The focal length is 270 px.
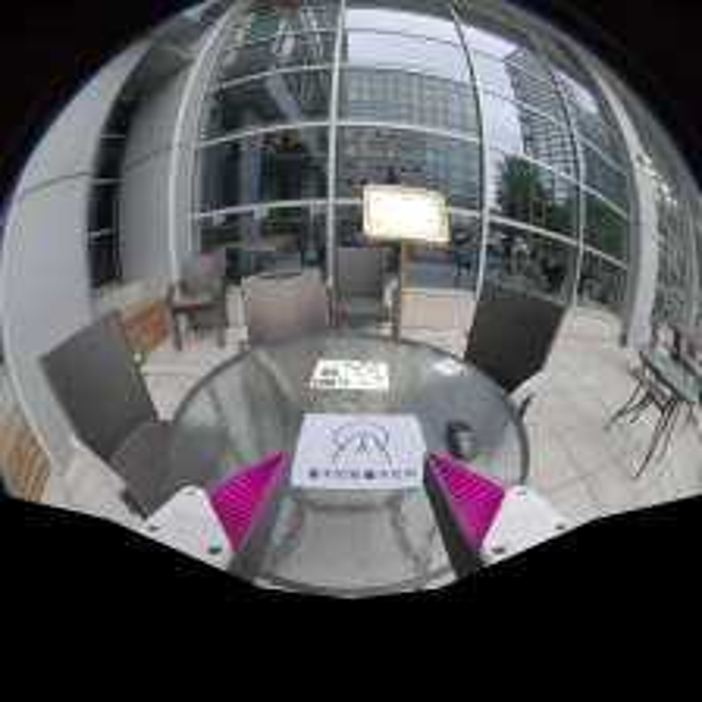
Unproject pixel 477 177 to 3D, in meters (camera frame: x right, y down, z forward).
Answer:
(1.500, -2.056, 2.510)

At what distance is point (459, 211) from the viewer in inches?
106.33

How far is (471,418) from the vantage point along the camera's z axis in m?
0.619

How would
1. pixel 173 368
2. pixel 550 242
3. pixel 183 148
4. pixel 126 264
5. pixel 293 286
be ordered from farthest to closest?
pixel 550 242, pixel 126 264, pixel 183 148, pixel 293 286, pixel 173 368

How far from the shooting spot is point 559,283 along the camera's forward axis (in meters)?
3.088

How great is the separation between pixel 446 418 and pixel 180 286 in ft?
10.413

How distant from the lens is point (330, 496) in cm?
43.5

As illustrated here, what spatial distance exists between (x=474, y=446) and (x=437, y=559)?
0.862 ft

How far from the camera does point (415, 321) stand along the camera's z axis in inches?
130.92

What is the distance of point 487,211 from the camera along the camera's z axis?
8.635 feet

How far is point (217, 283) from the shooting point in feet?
8.218

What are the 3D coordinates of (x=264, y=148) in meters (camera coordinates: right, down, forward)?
(-1.036, -2.401, 2.481)

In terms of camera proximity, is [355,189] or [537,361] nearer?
[537,361]

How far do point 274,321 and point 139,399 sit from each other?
905 millimetres

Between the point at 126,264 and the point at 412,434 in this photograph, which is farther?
the point at 126,264

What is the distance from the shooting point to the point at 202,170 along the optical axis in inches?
100.58

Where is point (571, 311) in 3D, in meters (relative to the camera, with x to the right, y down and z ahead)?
(3.461, -0.601, 3.214)

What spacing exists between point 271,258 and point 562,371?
11.961 feet

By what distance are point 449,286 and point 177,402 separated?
10.590 feet

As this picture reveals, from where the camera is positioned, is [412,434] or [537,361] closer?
[412,434]

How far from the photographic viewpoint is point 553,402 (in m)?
1.866

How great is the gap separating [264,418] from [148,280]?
333.1cm

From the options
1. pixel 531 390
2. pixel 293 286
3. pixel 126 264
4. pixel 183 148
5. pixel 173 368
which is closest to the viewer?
pixel 531 390
